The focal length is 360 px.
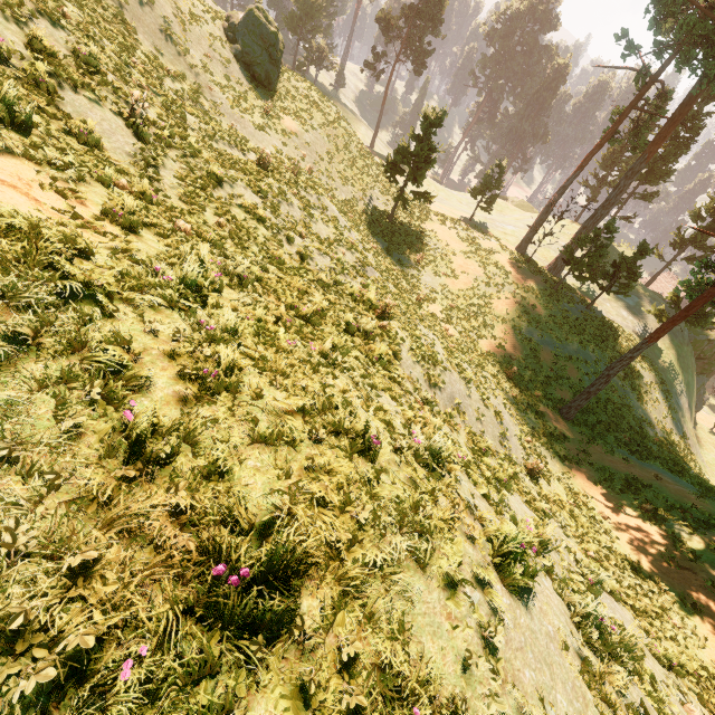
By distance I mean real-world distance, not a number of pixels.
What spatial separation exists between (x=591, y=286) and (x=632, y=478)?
25.5 metres

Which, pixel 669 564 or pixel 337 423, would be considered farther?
pixel 669 564

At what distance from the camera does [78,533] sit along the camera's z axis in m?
1.79

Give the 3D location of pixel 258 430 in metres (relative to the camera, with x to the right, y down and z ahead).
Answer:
(-0.78, 0.58, 2.82)

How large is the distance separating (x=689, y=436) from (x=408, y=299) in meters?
29.0

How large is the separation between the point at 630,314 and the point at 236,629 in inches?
1713

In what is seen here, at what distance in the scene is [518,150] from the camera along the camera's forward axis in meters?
75.2

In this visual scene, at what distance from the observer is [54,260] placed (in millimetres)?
2988

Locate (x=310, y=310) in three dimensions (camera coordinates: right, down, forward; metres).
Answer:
(-1.09, -1.09, 8.21)

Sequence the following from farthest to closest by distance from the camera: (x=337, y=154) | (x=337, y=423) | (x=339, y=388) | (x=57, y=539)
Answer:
(x=337, y=154), (x=339, y=388), (x=337, y=423), (x=57, y=539)

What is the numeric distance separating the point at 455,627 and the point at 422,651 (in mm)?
365

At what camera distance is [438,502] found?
3.79 meters

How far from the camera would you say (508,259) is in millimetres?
31172

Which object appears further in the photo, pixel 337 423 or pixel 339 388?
pixel 339 388

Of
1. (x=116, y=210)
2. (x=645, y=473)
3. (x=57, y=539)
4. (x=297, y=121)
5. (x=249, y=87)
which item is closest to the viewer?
(x=57, y=539)

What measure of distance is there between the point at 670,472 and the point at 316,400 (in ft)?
80.1

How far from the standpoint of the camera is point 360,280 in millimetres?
15125

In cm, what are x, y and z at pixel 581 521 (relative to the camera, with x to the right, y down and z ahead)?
(866, 633, 1382)

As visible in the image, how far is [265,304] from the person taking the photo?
661 cm

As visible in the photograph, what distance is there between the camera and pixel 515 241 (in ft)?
126

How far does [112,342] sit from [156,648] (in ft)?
6.52

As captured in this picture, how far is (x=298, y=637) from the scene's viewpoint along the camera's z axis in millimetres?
2039

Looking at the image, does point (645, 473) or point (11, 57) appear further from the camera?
point (645, 473)
